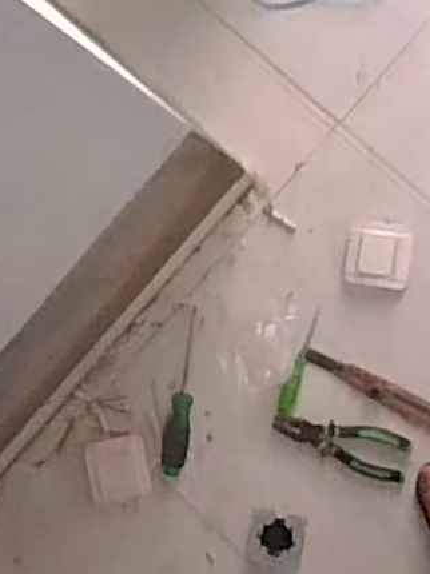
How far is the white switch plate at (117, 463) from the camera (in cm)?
125.0
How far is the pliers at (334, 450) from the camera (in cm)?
120.2
